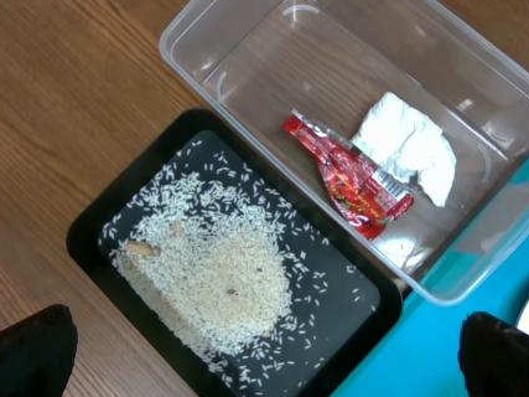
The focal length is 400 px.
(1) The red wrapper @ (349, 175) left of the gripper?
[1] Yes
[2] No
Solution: 2
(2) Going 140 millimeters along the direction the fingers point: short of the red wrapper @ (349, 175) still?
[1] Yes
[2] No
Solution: 1
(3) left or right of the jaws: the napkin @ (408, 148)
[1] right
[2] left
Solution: 1
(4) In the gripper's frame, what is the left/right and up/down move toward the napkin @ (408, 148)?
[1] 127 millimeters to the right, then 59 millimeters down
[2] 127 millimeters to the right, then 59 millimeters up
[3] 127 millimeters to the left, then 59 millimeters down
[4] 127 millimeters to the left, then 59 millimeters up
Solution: 1
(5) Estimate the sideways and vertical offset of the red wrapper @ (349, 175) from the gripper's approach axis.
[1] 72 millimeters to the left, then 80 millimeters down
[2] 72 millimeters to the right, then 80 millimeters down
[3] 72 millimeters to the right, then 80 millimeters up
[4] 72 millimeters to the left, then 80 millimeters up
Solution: 2
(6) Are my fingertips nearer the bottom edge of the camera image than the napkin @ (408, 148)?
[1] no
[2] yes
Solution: 2
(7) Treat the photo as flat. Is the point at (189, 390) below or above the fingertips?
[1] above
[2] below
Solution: 2
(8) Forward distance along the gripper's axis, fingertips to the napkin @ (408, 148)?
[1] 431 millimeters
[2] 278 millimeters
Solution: 2
